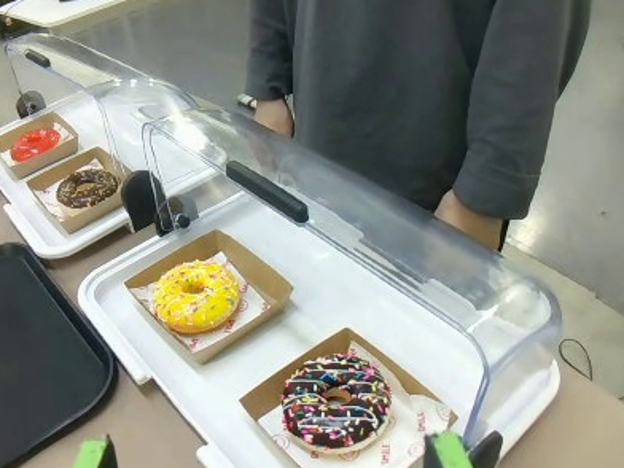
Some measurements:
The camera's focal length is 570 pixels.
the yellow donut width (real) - 8.5 centimeters
